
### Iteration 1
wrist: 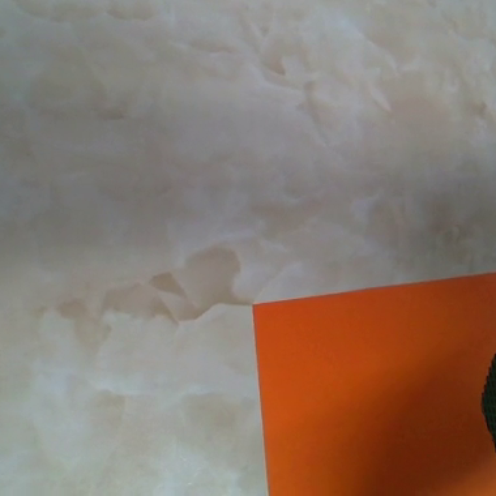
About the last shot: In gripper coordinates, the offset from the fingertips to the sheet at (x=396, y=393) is 79 mm right, 128 mm down and 111 mm forward.

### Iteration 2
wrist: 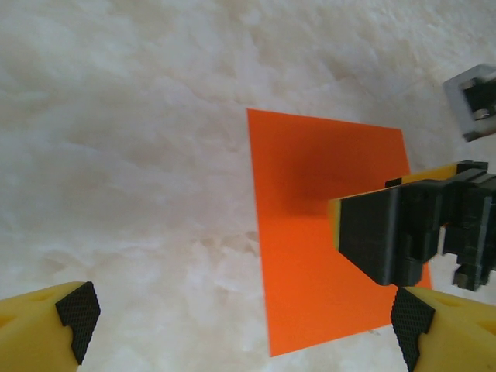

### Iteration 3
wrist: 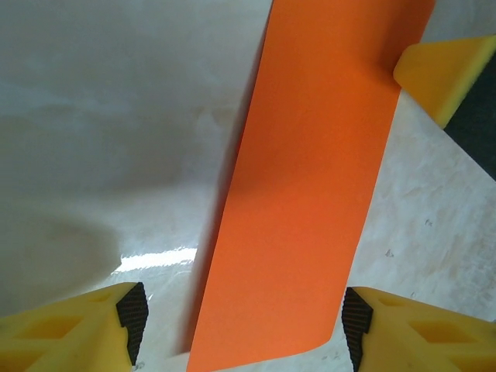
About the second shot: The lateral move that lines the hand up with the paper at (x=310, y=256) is 55 mm right.

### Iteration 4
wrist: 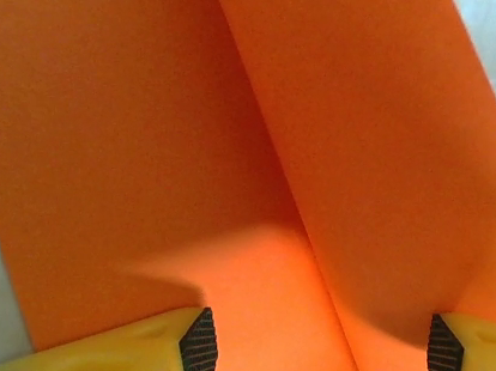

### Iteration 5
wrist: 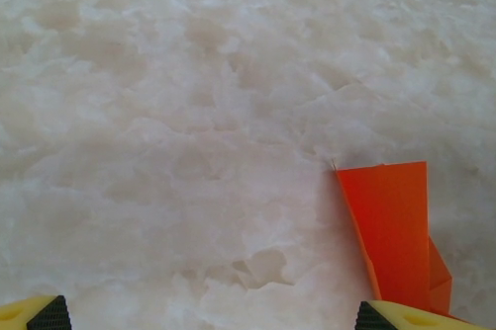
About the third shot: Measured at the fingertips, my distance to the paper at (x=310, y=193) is 69 mm.
